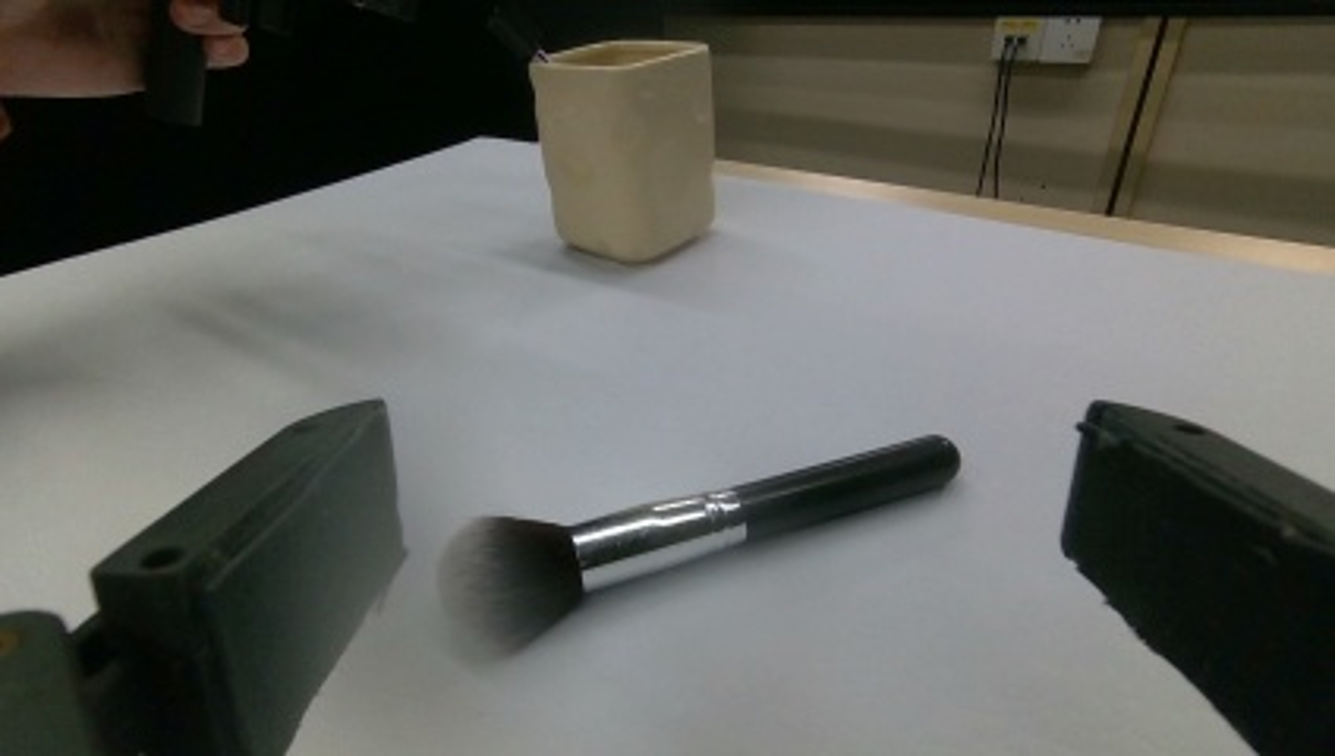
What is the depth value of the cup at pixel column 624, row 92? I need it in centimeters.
Roughly 34.1 centimeters

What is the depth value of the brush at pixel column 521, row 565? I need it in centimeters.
Roughly 18.2 centimeters

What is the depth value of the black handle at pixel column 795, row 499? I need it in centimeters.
Roughly 20.8 centimeters

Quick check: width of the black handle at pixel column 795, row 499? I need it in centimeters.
Roughly 1.5 centimeters

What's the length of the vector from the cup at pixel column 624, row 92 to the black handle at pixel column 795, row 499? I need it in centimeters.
Roughly 23.2 centimeters

